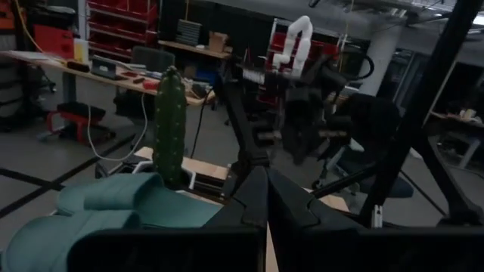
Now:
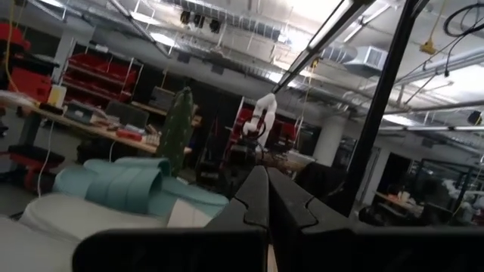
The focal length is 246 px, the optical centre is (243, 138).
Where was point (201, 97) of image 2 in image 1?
[229, 24]
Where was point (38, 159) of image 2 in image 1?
[83, 115]
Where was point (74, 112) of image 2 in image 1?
[99, 68]
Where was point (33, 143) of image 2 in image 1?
[76, 98]
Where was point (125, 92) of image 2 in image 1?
[150, 31]
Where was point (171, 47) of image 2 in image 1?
out of view
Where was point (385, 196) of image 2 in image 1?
[443, 115]
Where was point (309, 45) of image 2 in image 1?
out of view
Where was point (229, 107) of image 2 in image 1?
[261, 33]
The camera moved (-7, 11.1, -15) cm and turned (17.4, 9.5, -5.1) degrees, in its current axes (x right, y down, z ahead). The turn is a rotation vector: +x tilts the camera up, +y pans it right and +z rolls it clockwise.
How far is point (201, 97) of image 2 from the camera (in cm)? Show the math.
Same point in image 1: (229, 24)
Lens distortion: small
Corrected for the turn = (229, 24) rotated by (-17.4, -9.5, 5.1) degrees = (197, 102)
Disparity in y = 102 - 97 = 5 px, too small to triangulate
Estimated depth ~ 506.7 cm
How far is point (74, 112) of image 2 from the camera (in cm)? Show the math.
Same point in image 1: (99, 68)
Lens distortion: small
Corrected for the turn = (99, 68) rotated by (-17.4, -9.5, 5.1) degrees = (51, 126)
Disparity in x = 51 - 74 = -23 px
Pixels from centre = 51 - 243 = -192 px
Depth = (focal length * move right - pixels from centre * move ahead) / disparity = (246 * (-7) - (-192) * (-15)) / (-23) = (-1722 - 2880) / (-23) = -4602 / (-23) = 200.1 cm
